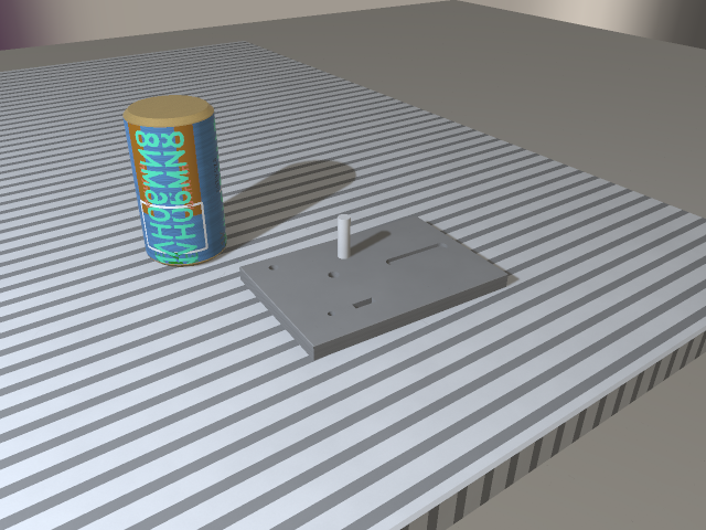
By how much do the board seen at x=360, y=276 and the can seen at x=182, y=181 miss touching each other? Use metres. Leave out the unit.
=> 0.036
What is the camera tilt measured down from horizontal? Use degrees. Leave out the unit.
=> 31
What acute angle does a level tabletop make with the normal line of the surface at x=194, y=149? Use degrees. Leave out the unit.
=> 0
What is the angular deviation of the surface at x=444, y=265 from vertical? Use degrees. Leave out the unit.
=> 90
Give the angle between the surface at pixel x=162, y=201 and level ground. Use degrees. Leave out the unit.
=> 90
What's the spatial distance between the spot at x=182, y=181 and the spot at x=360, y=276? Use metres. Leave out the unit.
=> 0.149
